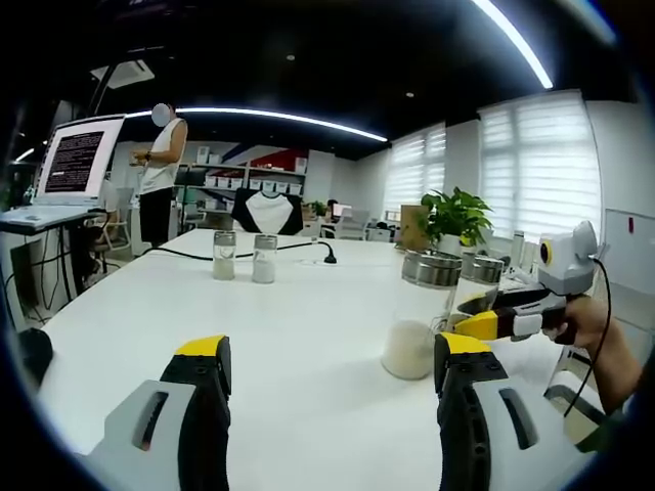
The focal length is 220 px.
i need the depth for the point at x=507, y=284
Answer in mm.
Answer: 559 mm
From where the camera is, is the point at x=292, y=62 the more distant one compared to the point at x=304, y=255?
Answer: Yes
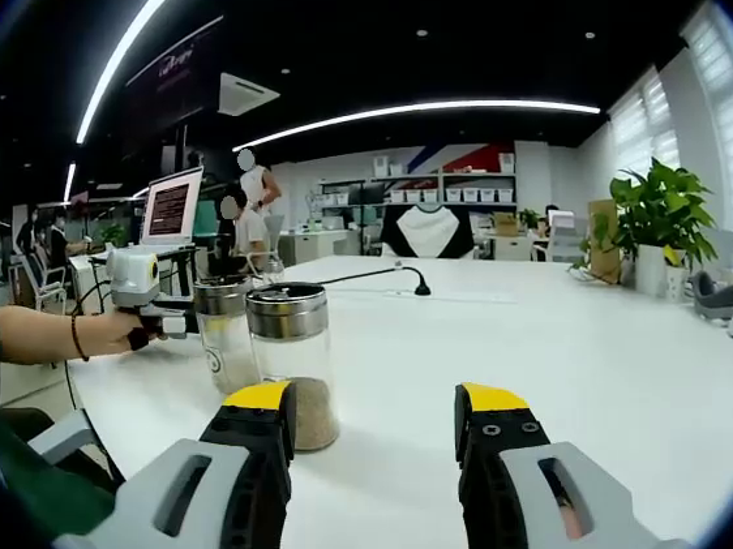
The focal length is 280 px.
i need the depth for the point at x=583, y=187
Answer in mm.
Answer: 3681 mm
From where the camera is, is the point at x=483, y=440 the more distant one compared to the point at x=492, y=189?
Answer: No
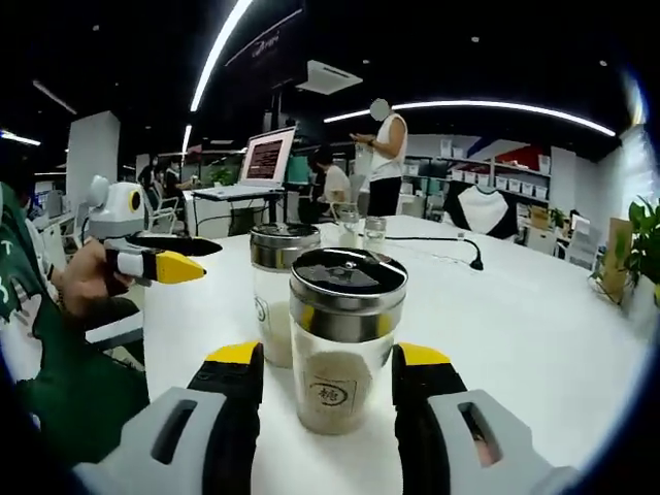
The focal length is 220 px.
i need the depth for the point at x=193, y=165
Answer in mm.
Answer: 3644 mm
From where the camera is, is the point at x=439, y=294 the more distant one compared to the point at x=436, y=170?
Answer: No
